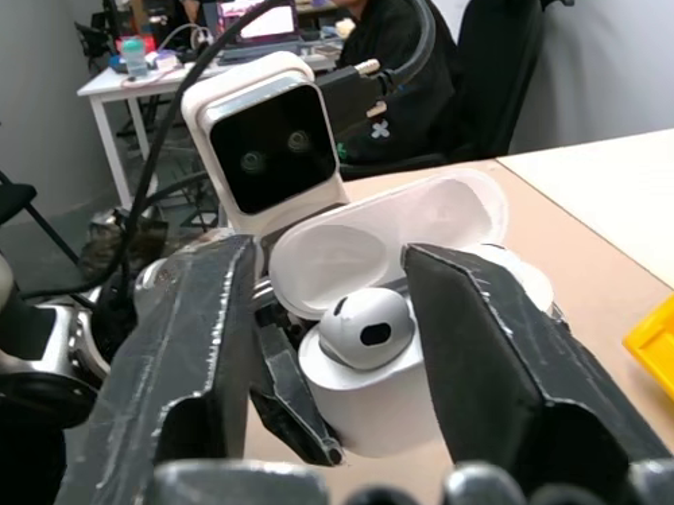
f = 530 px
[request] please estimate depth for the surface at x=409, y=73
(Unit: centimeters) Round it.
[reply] 20 cm
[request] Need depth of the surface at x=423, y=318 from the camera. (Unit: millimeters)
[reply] 96 mm
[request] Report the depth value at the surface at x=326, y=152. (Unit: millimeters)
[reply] 178 mm
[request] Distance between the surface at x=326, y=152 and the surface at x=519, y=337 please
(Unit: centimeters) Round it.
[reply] 12 cm
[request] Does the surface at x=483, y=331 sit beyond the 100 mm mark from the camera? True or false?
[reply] false
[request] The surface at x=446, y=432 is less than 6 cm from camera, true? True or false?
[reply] false
